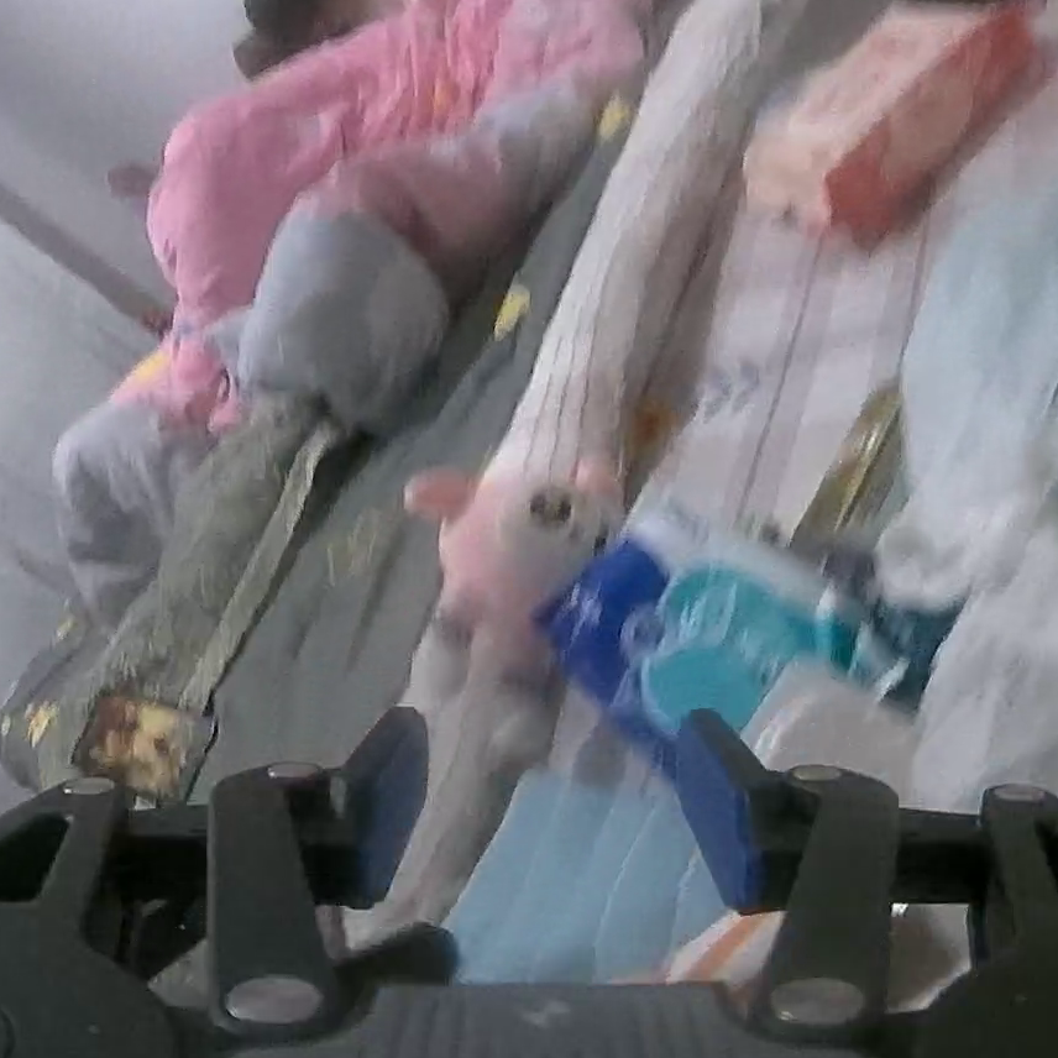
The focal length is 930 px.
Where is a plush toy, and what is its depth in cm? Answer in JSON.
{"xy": [516, 538], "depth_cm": 45.8}
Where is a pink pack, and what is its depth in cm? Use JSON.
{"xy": [886, 114], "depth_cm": 46.8}
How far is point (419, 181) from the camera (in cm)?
81.9
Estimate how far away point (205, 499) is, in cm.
87.8
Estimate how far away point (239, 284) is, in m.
1.212
